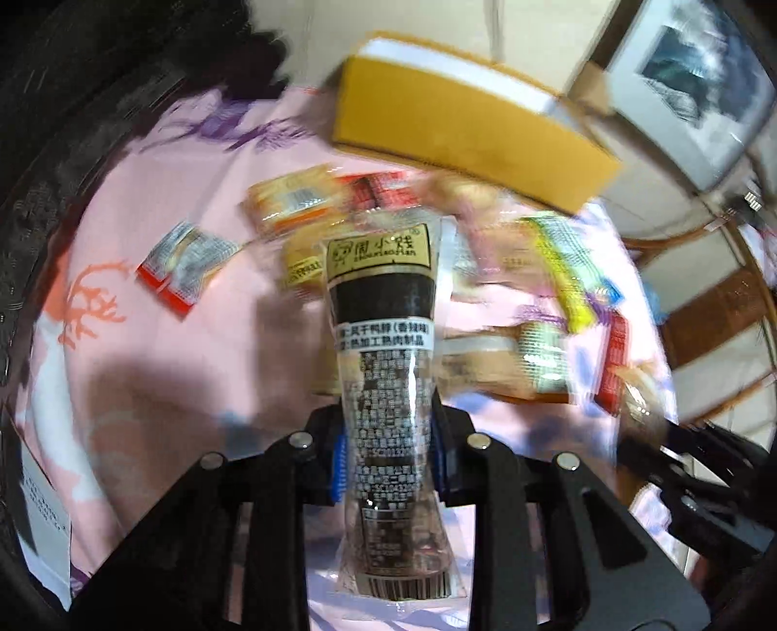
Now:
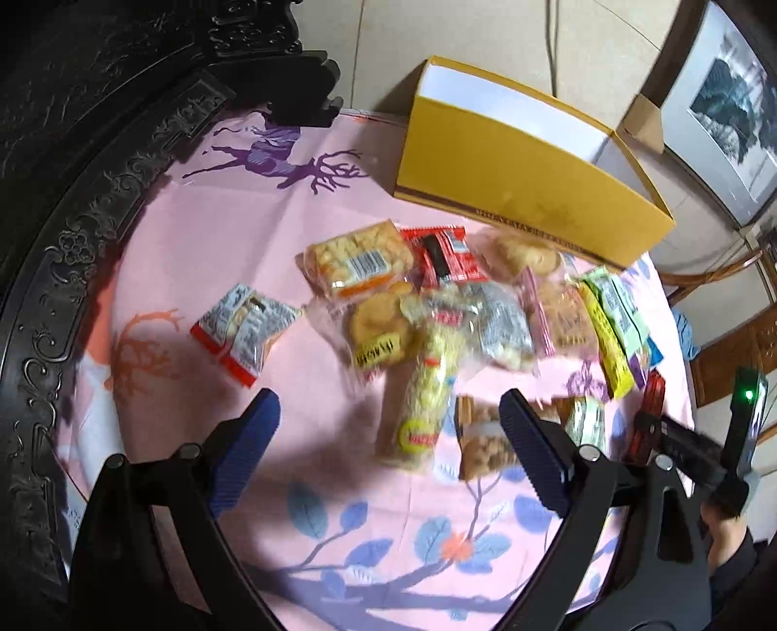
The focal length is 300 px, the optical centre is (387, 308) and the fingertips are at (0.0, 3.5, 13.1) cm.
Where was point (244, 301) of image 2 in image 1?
[185, 235]
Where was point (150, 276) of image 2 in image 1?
[104, 231]
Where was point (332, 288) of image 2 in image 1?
[269, 219]
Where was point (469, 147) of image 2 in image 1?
[400, 95]
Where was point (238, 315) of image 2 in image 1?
[178, 248]
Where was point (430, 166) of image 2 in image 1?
[366, 116]
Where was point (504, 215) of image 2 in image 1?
[441, 160]
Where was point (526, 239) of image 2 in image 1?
[462, 176]
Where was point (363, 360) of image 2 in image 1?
[293, 278]
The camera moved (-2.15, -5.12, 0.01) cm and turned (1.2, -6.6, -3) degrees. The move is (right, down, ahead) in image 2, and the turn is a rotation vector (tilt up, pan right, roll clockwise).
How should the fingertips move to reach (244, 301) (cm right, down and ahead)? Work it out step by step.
Match in image 1: (185, 235)
Lens distortion: too large to triangulate
Depth by eye ≈ 19.3 cm
Right of the camera ≈ -10.1 cm
Down from the camera ≈ -0.5 cm
Offset = (right, down, depth) - fingertips = (-10.1, -0.5, 19.3) - (0.0, 3.5, 13.1) = (-10.1, -4.0, 6.2) cm
If I closed now, would that point be between the fingertips? no
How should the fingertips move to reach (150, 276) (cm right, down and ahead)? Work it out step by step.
Match in image 1: (104, 231)
Lens distortion: too large to triangulate
Depth by eye ≈ 20.9 cm
Right of the camera ≈ -21.7 cm
Down from the camera ≈ -2.9 cm
Offset = (right, down, depth) - fingertips = (-21.7, -2.9, 20.9) - (0.0, 3.5, 13.1) = (-21.7, -6.4, 7.8) cm
If I closed now, would that point be between the fingertips? no
